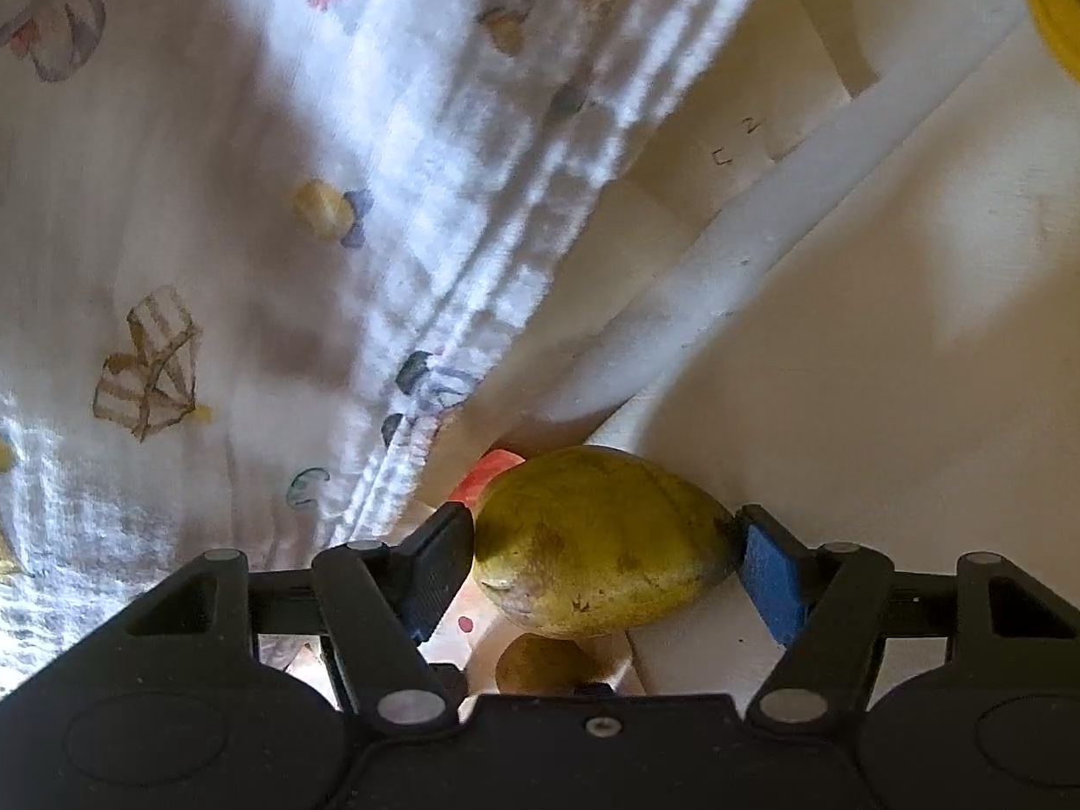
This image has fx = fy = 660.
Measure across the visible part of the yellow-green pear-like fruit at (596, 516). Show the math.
Actual span: about 4.1 cm
Endpoints: (580, 446), (623, 631)
Span in pixels = sqrt((623 - 580)^2 + (631 - 446)^2) = 190 px
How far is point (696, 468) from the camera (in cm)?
18.4
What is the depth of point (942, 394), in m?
0.144
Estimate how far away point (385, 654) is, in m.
0.065
